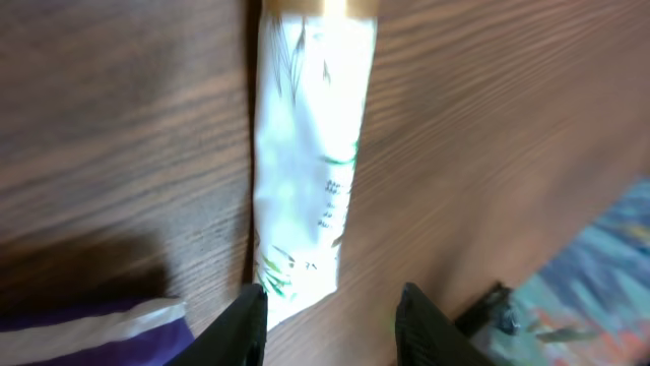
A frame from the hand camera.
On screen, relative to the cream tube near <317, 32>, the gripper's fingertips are lower.
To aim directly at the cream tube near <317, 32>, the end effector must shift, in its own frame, up.
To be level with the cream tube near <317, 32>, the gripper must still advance 2.6 in.
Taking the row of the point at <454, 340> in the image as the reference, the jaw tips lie above it.
